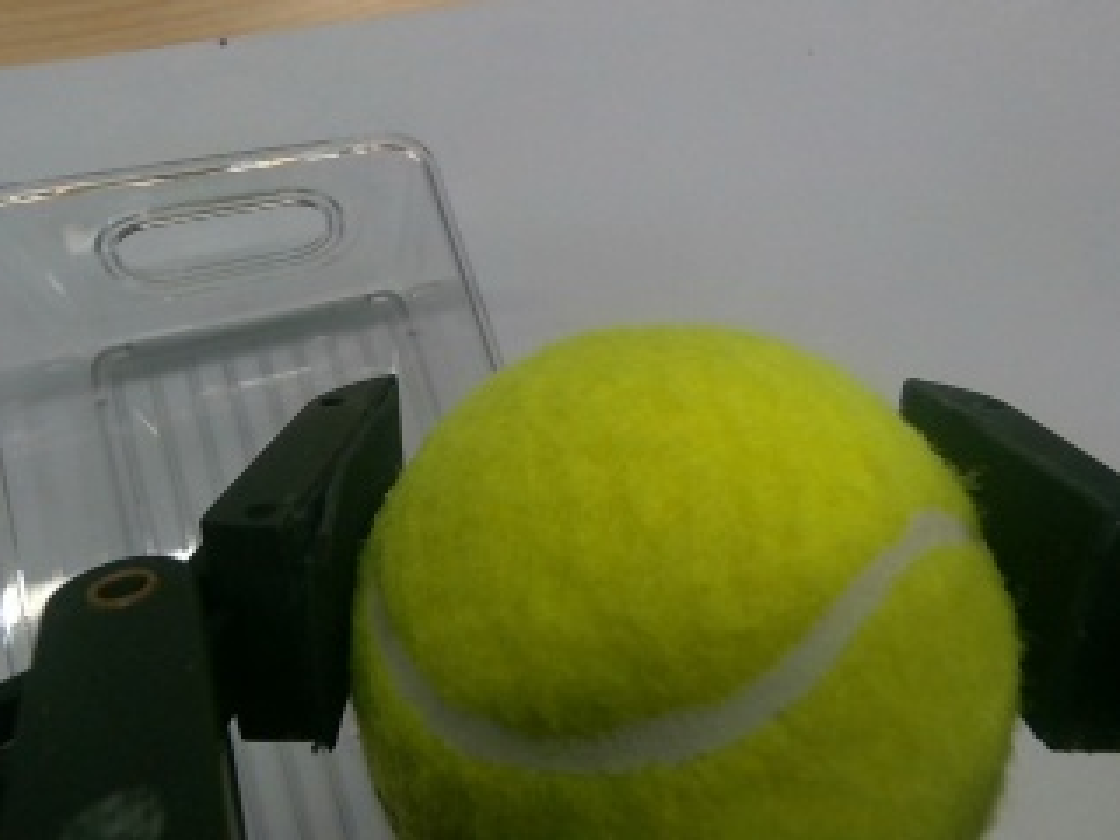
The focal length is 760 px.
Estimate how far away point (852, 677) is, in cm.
6.1
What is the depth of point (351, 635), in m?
0.08
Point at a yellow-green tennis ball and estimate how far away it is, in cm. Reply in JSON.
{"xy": [687, 642], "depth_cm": 6.1}
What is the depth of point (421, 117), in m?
0.27
